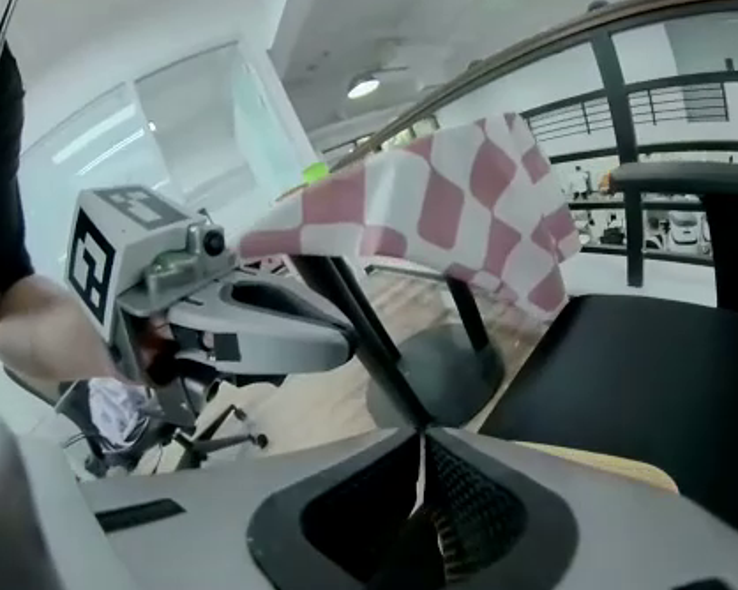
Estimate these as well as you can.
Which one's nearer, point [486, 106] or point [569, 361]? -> point [569, 361]
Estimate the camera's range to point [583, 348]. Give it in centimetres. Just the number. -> 25.5
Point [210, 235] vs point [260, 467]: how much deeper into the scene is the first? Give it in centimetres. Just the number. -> 11.4
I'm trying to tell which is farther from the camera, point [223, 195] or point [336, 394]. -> point [223, 195]
